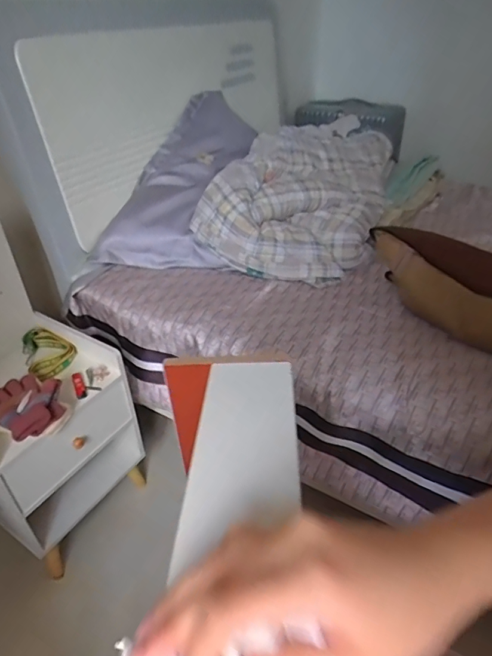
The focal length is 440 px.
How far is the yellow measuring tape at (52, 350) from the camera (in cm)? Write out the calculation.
Endpoints: (22, 336), (67, 368)
Physical size ≈ 12.9 cm
Apparent size = sqrt((67 - 22)^2 + (368 - 336)^2) = 55 px
Distance from the camera = focal length * physical size / apparent size = 440 * 12.9 / 55 = 103.2 cm
